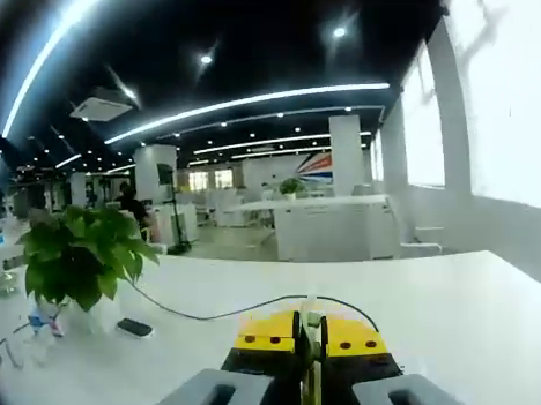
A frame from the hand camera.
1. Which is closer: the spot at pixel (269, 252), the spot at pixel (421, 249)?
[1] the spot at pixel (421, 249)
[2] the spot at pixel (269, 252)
[1]
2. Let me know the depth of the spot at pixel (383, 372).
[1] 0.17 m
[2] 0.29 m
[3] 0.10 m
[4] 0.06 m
[4]
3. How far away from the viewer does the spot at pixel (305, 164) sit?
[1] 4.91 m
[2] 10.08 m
[1]
